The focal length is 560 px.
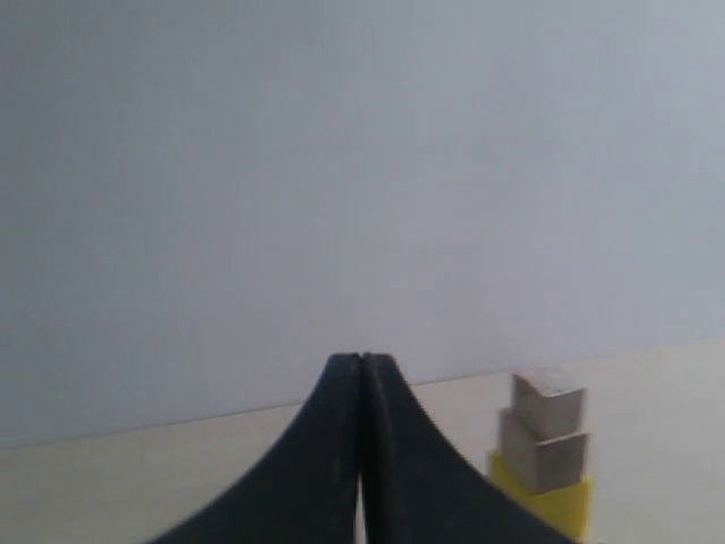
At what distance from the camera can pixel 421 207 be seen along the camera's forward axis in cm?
73.0

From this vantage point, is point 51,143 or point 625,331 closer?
point 51,143

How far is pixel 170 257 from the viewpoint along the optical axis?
25.95 inches

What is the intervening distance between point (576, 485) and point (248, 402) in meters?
0.447

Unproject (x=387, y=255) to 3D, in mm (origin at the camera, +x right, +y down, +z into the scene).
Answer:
(37, 12, 741)

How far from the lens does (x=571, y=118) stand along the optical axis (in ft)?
2.453

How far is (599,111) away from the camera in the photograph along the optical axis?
29.82 inches

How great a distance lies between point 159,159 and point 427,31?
1.109ft

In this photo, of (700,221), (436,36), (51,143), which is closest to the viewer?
(51,143)

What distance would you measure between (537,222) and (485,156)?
13.5 centimetres

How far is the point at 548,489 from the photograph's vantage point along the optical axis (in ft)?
1.466

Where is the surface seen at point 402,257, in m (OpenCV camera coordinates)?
(0.057, 0.015, 0.748)

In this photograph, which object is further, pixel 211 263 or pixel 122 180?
pixel 211 263

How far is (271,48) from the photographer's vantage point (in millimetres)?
607

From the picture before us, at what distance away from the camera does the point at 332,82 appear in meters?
0.639

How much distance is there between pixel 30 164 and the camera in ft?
1.903

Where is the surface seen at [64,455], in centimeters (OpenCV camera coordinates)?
(-35.9, 25.2, 68.3)

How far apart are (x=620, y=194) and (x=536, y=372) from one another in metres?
0.469

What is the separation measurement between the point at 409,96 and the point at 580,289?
0.413 metres

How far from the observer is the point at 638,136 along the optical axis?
790 millimetres

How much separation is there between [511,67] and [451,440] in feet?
1.562

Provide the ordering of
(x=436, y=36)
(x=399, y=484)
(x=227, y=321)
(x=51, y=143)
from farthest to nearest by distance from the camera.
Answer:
(x=227, y=321)
(x=436, y=36)
(x=51, y=143)
(x=399, y=484)

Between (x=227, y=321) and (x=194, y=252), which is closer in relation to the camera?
(x=194, y=252)
